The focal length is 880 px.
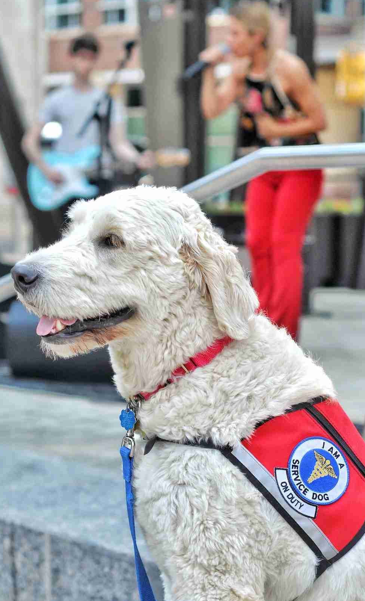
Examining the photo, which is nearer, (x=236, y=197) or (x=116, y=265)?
(x=116, y=265)

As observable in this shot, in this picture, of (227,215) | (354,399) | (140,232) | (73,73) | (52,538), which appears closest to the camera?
(140,232)

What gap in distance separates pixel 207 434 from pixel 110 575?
121 cm

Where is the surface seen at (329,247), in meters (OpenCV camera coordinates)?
(2.03, -0.74, 12.11)

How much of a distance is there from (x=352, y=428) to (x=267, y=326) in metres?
0.28

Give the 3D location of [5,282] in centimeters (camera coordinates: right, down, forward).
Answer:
(-60, -6, 297)

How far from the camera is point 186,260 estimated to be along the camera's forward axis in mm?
1777

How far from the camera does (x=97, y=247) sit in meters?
1.80

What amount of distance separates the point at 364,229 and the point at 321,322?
11.8 feet

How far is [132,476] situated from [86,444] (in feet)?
8.31

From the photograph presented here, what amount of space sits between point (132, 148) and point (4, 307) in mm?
1828

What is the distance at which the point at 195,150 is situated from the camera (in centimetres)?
1194

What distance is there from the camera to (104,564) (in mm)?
2737

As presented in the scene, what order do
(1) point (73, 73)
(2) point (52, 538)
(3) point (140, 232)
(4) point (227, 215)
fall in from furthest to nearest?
(4) point (227, 215) → (1) point (73, 73) → (2) point (52, 538) → (3) point (140, 232)

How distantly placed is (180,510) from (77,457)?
2.43 meters

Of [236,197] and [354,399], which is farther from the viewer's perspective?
[236,197]

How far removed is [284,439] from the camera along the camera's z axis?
1.72 meters

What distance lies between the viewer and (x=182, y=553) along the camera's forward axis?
5.52ft

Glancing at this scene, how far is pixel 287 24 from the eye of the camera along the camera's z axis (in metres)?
11.9

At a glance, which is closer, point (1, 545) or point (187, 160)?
point (1, 545)

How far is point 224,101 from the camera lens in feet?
18.0

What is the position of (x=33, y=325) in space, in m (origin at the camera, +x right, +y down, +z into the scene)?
(-0.96, 0.16, 5.64)

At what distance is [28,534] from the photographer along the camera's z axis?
291 centimetres
